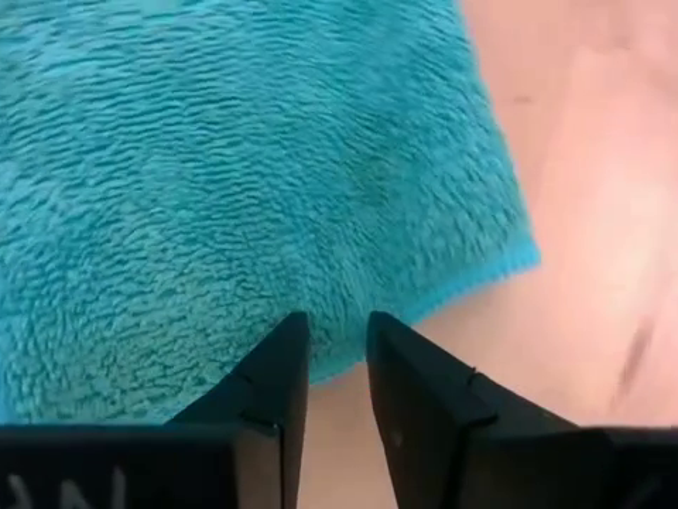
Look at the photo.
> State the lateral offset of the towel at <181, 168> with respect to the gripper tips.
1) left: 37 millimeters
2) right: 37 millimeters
1
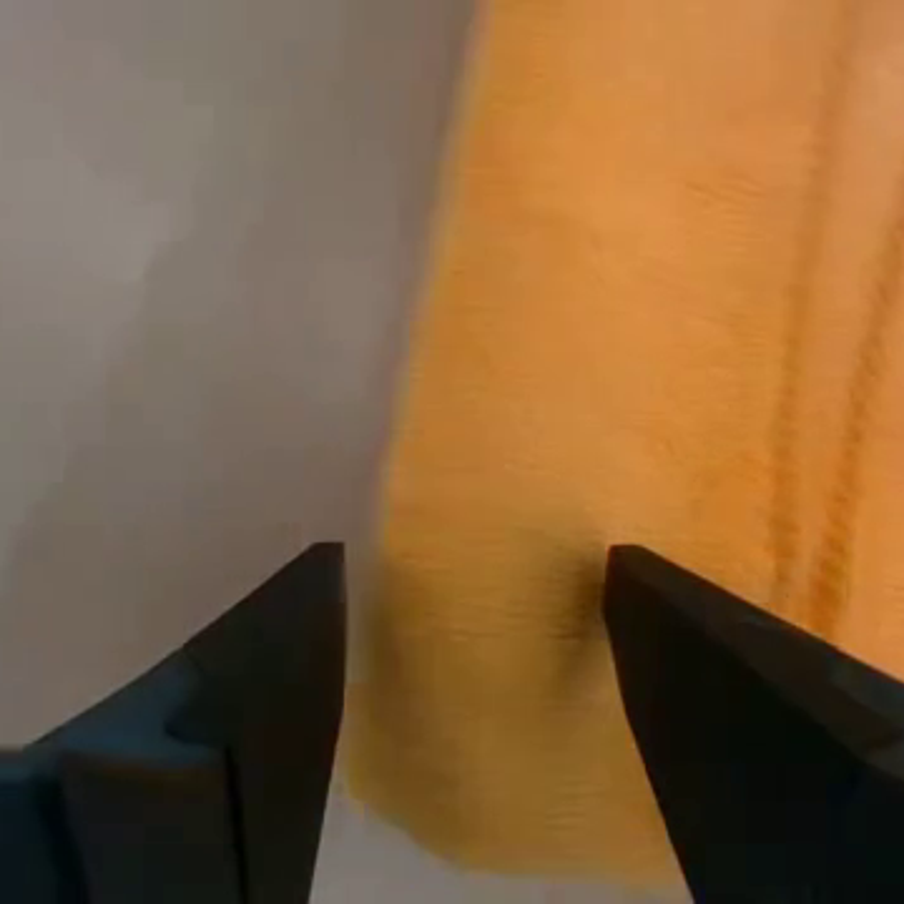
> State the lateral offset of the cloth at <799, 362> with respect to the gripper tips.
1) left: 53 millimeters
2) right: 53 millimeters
2
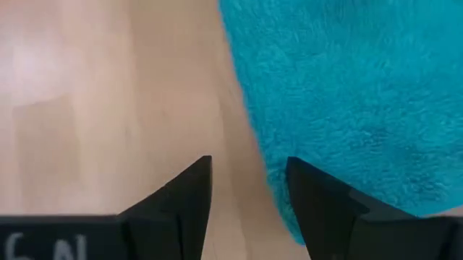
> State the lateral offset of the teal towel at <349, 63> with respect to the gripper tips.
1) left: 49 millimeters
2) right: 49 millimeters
2
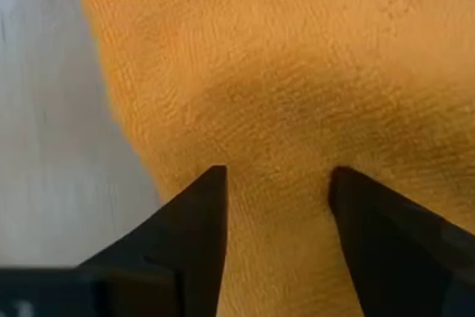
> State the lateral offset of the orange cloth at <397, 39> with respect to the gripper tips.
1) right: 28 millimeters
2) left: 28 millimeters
1
